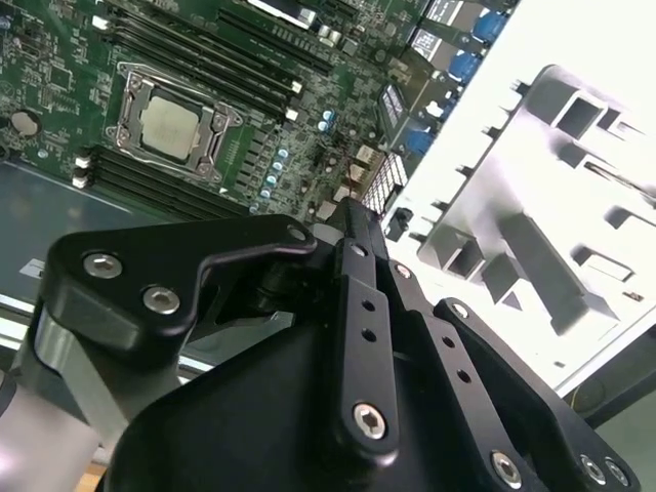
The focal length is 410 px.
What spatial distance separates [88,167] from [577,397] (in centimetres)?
204.5

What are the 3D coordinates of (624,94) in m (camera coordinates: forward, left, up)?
(0.327, -0.243, 0.121)

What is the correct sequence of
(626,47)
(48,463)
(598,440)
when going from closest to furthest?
(598,440), (626,47), (48,463)

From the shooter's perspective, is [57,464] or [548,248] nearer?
[548,248]

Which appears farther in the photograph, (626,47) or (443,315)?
(626,47)

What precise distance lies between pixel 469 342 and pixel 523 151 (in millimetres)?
293

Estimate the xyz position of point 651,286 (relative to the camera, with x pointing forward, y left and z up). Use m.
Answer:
(0.429, -0.347, -0.047)

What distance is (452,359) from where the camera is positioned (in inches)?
3.55

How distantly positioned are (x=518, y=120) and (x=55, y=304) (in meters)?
0.36

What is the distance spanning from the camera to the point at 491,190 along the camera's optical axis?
371 mm

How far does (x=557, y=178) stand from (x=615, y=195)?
59 mm

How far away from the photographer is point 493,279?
1.329 feet

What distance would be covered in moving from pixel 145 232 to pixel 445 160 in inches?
5.59

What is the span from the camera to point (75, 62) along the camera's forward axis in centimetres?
31.2

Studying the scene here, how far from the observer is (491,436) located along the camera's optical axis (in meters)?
0.07

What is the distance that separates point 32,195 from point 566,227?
0.48 metres

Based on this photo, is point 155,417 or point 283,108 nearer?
point 155,417

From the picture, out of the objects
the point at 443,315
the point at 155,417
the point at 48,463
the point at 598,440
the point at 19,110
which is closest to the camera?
the point at 155,417

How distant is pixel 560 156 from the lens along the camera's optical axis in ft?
1.15

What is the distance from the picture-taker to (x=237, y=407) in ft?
0.21

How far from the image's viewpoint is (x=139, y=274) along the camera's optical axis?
0.253 ft

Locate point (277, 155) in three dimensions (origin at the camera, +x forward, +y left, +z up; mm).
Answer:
(345, 42, 74)

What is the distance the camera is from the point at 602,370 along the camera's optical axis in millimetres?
1656
